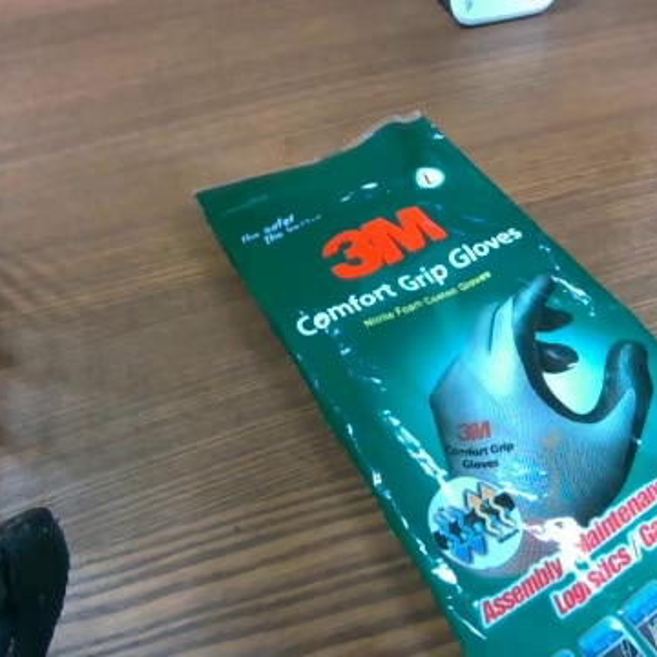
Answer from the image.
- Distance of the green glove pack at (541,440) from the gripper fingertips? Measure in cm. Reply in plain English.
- My estimate: 13.5 cm.
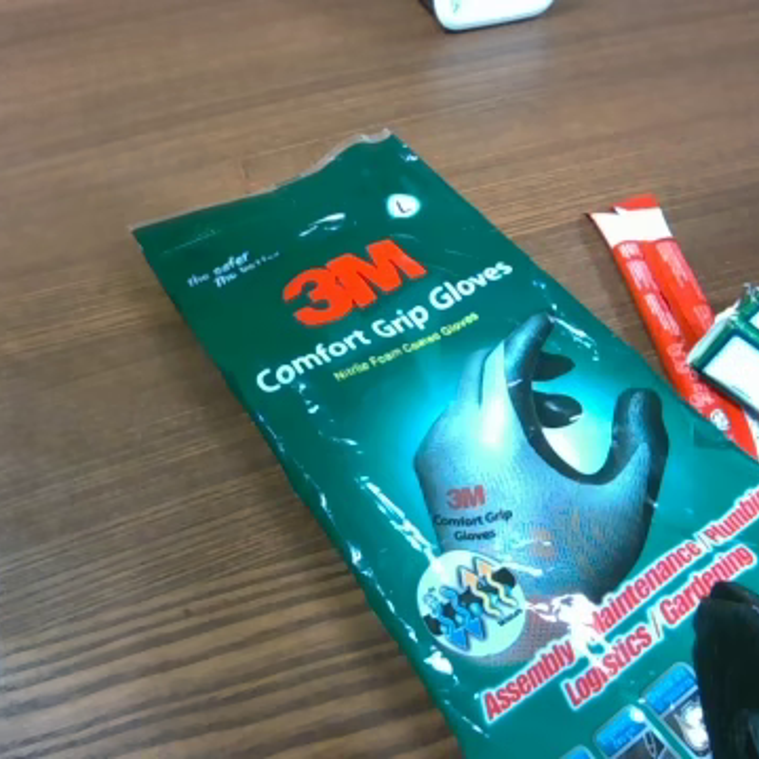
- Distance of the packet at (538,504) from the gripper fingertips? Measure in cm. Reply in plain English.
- My estimate: 13.6 cm.
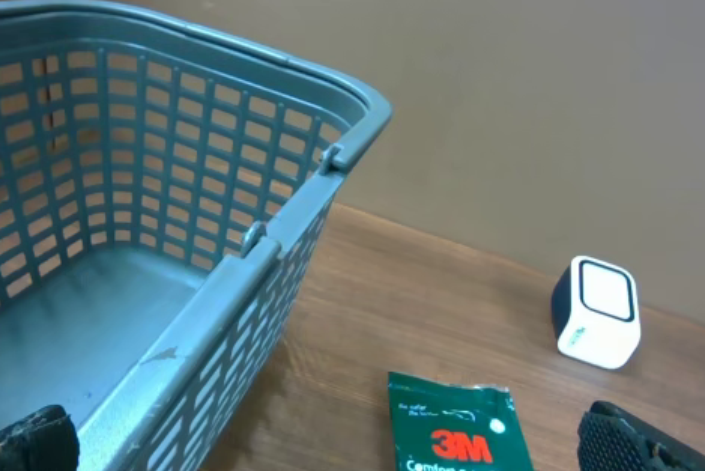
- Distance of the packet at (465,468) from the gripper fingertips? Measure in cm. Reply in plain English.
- My estimate: 39.6 cm.
